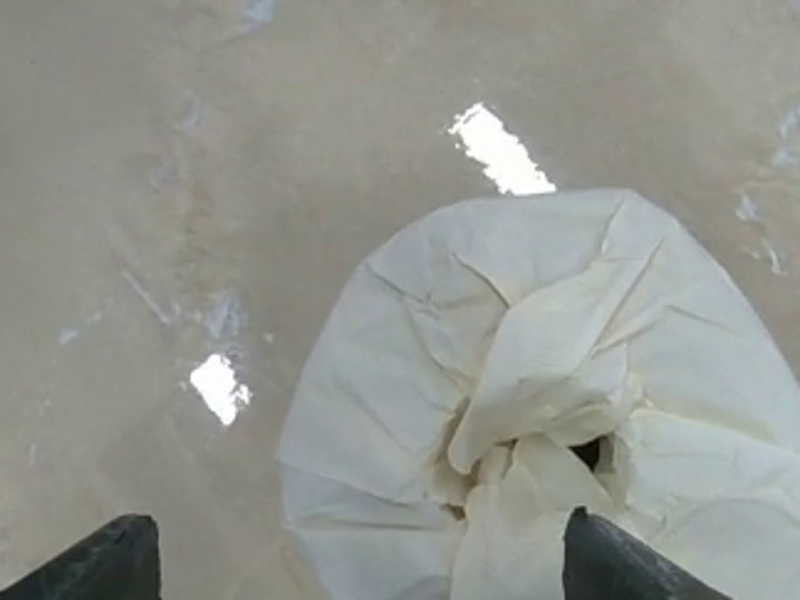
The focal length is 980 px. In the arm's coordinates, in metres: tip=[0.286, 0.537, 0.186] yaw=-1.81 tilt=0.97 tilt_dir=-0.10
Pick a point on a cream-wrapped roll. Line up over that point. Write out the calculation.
Cream-wrapped roll: at (526, 340)
Spot straight below the gripper: (412, 523)
Error right in the image ≈ 0.023 m
Error up in the image ≈ 0.036 m
Image right, in the arm's axes = (cos(yaw), sin(yaw)) = (cos(-1.81), sin(-1.81)) = (-0.237, -0.972)
Image up, in the arm's axes = (-sin(yaw), cos(yaw)) = (0.972, -0.237)
Move = error right * image right + error up * image up = 0.023 * (-0.237, -0.972) + 0.036 * (0.972, -0.237) = (0.030, -0.031) m
Goal = tip + move = (0.286, 0.537) + (0.030, -0.031) = (0.316, 0.506) m
Length of the move = sqrt(0.030^2 + (-0.031)^2) = 0.043 m
Already lined up (within 0.02 m)? 0.043 >= 0.02, so no
